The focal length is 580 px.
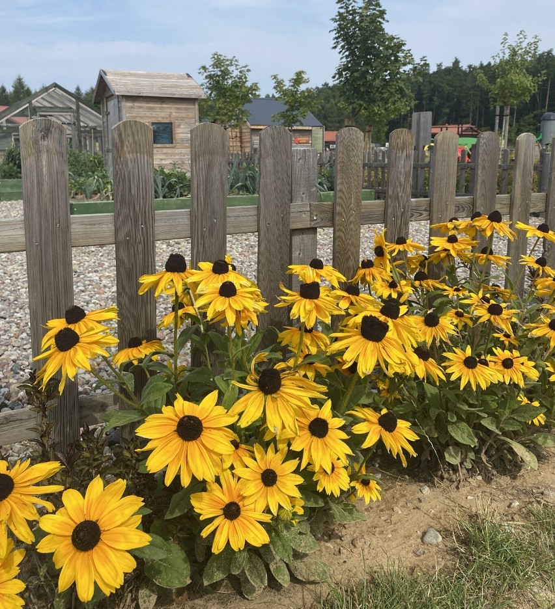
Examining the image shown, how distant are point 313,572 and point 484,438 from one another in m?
1.13

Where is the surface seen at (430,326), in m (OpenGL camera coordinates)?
(0.66, -0.10, -2.46)

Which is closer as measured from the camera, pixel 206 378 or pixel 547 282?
pixel 206 378

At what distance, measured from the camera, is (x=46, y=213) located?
8.30 feet

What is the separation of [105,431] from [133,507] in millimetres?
567

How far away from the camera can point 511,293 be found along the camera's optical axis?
10.3ft

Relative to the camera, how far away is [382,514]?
2537mm

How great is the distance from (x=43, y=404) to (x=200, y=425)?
0.78 meters

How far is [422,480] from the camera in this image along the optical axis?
2789 mm

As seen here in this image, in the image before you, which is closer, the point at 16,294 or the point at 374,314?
the point at 374,314

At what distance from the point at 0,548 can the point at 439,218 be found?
10.8ft

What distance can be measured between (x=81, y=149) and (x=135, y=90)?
5.77 m

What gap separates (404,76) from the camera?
28.6 metres

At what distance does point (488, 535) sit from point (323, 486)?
2.55 ft

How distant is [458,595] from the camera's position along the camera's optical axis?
2027mm

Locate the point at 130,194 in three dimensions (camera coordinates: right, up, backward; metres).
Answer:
(-0.68, 0.51, -2.68)

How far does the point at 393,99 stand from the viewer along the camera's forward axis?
93.5ft

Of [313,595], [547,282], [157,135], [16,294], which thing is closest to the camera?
[313,595]

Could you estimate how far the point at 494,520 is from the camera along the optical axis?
2.39 meters

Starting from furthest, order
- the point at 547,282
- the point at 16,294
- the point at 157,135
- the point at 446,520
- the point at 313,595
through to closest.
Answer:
the point at 157,135, the point at 16,294, the point at 547,282, the point at 446,520, the point at 313,595

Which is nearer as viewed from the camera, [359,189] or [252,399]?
[252,399]

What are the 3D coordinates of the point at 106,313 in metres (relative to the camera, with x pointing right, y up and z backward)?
(-0.60, -0.03, -2.02)

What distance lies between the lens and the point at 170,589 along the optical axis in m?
2.07
